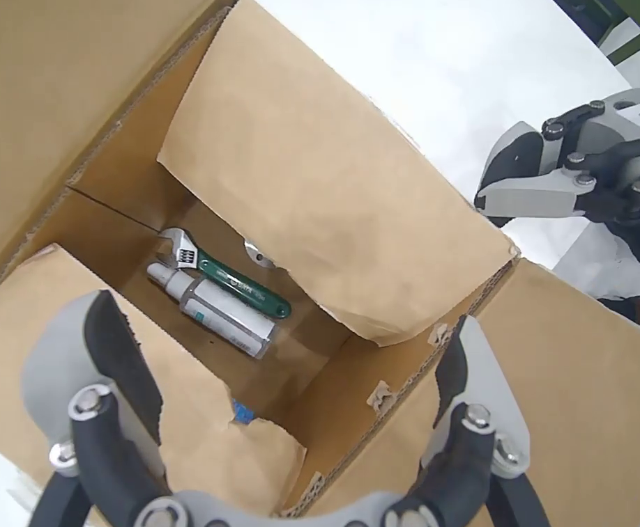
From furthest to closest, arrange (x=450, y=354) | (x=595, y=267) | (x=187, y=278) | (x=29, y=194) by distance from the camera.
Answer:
1. (x=595, y=267)
2. (x=187, y=278)
3. (x=29, y=194)
4. (x=450, y=354)

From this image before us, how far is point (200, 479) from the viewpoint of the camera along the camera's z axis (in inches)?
7.29

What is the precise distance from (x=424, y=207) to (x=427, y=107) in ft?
0.760

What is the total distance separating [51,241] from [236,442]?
17.3cm

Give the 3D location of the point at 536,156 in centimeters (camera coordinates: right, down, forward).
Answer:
(12.9, -6.3, 21.3)

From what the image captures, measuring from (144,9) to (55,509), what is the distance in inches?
8.23

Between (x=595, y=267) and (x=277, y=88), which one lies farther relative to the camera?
(x=595, y=267)

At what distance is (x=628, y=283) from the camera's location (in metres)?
1.120

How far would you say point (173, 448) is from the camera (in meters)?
0.186

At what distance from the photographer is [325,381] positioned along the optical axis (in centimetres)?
31.5

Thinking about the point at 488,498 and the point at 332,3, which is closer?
the point at 488,498

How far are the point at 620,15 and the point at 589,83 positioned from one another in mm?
889

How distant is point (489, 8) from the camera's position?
41.4 cm

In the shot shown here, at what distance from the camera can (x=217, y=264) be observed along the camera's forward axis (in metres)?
0.333

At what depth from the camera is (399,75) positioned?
39.1 cm

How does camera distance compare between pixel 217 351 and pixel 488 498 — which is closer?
pixel 488 498

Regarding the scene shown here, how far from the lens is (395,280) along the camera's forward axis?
231 millimetres

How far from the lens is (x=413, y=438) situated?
0.567ft

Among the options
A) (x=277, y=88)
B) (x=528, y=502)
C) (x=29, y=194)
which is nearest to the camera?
(x=528, y=502)

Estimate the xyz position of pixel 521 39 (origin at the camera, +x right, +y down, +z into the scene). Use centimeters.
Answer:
(23.2, -25.9, 41.5)

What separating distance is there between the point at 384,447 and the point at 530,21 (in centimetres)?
50.2

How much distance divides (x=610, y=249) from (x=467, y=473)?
1.403 meters

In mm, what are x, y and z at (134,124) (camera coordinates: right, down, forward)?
(-110, -83, 195)
